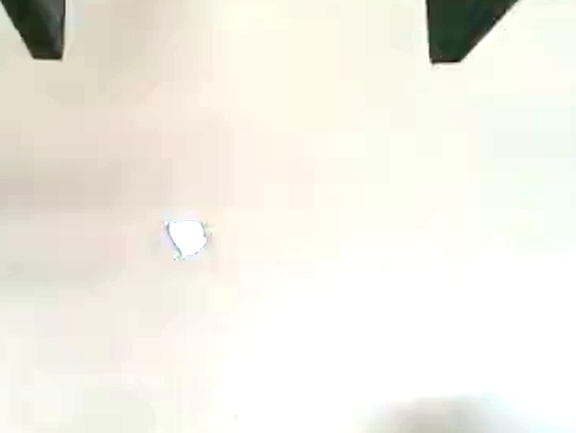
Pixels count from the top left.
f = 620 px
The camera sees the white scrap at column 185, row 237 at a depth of 60.9 cm.
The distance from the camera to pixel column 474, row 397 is 62.9 cm.
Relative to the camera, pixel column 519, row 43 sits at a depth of 72.7 cm.
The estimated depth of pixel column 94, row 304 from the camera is 58.7 cm.
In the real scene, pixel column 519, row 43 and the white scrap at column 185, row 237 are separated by 42.7 cm, point to point.
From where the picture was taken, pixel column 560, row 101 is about 71.9 cm away.
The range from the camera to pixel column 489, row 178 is 68.5 cm.
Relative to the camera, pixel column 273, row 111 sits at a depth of 66.2 cm.
